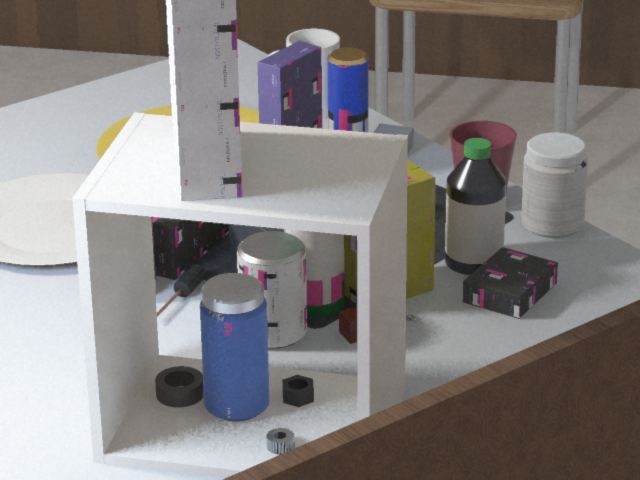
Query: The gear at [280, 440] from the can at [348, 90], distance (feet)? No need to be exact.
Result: 2 feet
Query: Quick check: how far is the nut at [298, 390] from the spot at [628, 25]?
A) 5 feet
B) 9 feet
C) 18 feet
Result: B) 9 feet
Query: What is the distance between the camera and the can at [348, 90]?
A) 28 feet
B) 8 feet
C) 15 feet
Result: B) 8 feet
